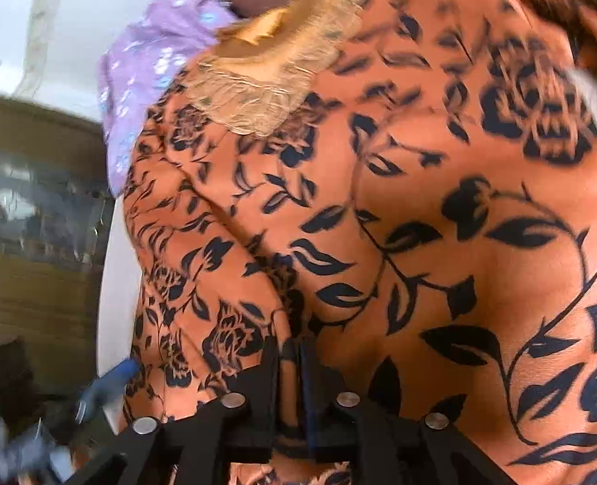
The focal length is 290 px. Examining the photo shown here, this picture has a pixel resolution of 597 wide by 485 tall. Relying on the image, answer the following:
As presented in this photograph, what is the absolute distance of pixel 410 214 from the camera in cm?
14.2

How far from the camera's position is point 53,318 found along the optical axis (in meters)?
0.678

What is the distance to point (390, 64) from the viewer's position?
0.179 m

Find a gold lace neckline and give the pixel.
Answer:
[273,69]

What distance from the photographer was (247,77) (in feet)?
0.906

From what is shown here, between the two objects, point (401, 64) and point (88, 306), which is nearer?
point (401, 64)

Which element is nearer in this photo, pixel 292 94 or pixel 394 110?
pixel 394 110

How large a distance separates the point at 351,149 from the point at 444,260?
91 mm

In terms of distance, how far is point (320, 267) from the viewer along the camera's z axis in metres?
0.162

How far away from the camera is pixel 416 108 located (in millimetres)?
155

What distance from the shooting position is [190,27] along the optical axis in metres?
0.347

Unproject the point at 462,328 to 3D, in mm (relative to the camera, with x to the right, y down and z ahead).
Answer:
(75, 37, 111)

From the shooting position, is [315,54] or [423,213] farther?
[315,54]

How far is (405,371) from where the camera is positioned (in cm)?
12.0

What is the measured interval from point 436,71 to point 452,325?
158mm

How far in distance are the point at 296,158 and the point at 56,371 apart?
1033mm

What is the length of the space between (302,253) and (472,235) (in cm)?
9.7

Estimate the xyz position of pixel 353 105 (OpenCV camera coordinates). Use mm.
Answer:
(40, -99, 189)
